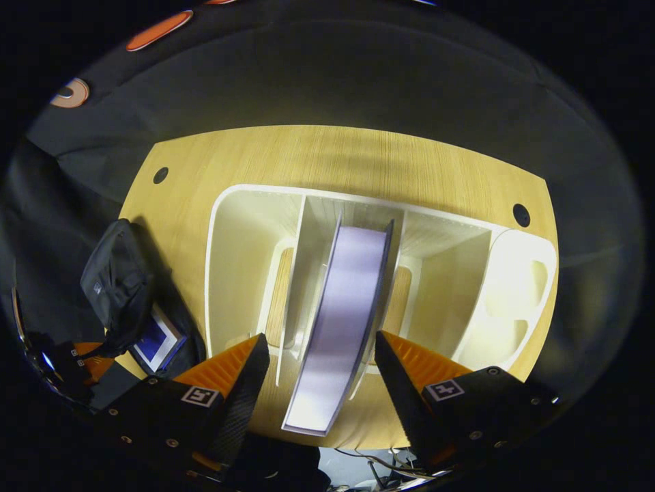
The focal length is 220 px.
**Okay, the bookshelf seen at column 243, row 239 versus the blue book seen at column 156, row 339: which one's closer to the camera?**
bookshelf

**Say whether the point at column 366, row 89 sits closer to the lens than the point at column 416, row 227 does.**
no

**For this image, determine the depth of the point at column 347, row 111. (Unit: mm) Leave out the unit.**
320

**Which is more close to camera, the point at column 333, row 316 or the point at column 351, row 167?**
point at column 333, row 316

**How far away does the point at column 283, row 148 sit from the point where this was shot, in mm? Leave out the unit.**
393

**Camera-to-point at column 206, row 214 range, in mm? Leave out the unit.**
384

